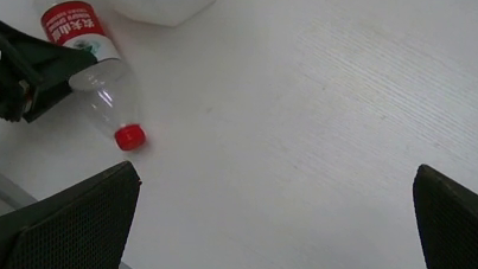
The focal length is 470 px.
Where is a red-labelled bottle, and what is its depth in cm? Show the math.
Pixel: (104, 88)
Endpoints: (68, 80), (117, 54)
Size in the image = √((117 - 68)² + (80 - 54)²) = 55 px
True size ≈ 6.3 cm
Depth = focal length × true size / size in the image = 470 × 6.3 / 55 = 53.8 cm
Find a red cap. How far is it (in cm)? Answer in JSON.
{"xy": [131, 136], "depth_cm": 53.0}
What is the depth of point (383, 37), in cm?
54.5
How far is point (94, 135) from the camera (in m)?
0.573
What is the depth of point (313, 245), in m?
0.508
